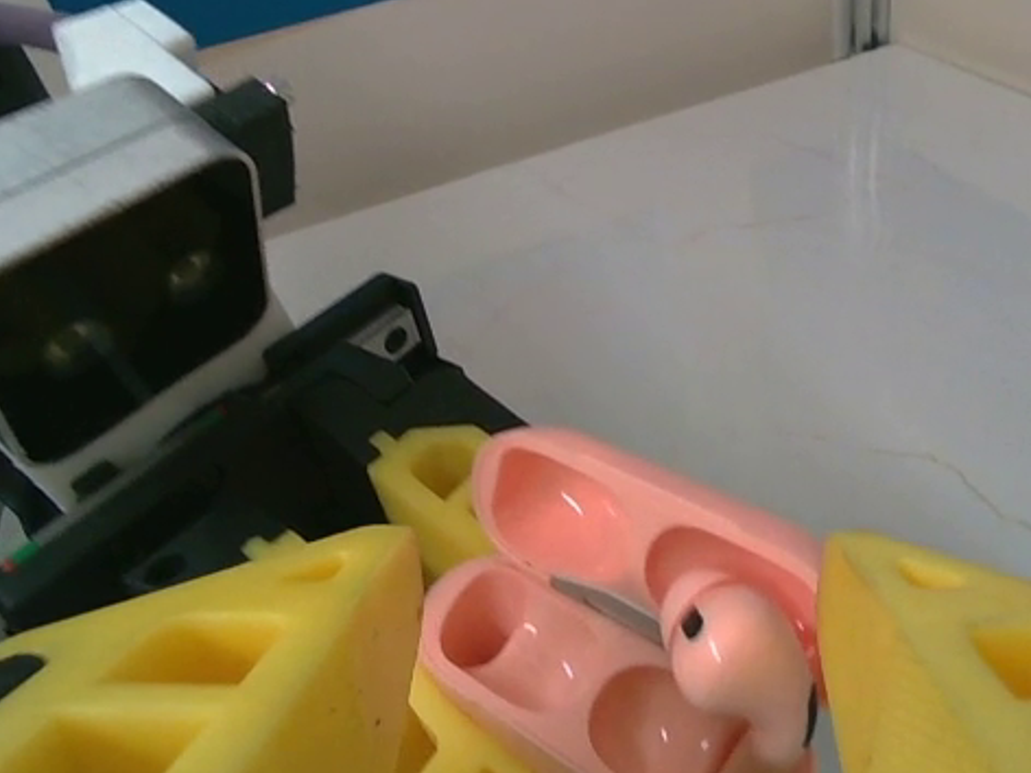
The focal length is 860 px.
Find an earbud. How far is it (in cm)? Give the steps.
Position in the image: (739, 664)
Edges: (667, 596), (813, 721)
Size in pixels = √((813 − 667)² + (721 − 596)²) = 192 px
Real size ≈ 2.2 cm
Depth = focal length × real size / size in pixels = 860 × 2.2 / 192 = 9.9 cm
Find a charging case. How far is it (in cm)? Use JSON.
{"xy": [540, 632], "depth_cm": 11.6}
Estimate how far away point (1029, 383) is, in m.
0.398
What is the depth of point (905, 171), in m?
0.575
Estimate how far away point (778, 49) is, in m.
0.813
